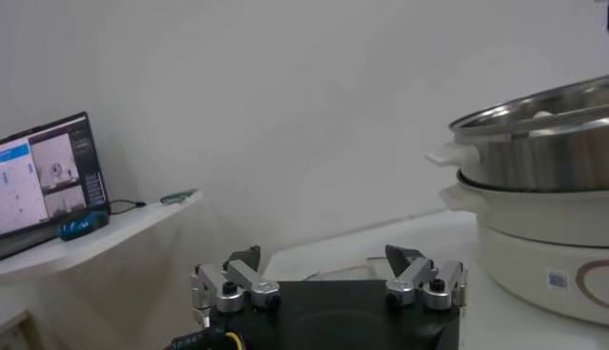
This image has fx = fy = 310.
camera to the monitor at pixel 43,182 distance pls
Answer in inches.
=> 30.1 in.
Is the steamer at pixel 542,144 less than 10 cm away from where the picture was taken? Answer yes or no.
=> No.
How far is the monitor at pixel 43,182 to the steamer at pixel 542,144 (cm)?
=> 99.5 cm.
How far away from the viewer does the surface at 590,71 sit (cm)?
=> 63.2 cm.
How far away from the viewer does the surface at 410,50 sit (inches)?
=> 26.8 in.
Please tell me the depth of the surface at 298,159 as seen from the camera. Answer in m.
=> 0.764 m.
